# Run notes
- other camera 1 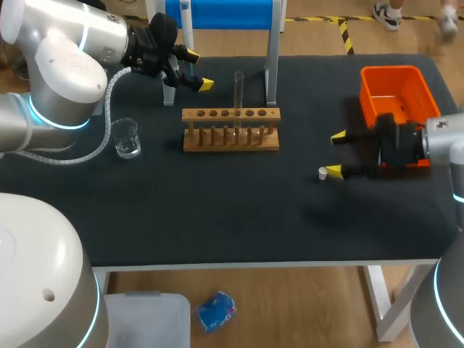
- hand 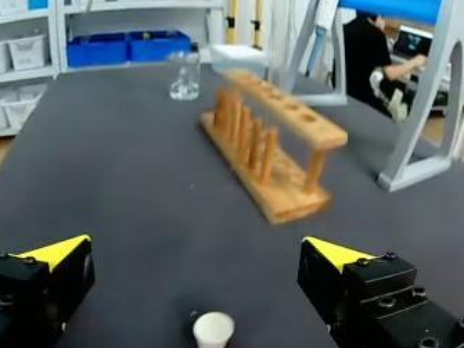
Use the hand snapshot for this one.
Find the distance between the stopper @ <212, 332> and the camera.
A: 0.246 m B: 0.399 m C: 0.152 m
C
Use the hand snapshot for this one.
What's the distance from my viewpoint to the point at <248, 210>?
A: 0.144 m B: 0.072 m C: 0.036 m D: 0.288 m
D
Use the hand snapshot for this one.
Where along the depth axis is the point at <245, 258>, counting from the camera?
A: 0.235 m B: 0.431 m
A
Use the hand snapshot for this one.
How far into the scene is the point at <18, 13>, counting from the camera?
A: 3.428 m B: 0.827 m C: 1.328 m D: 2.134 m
C
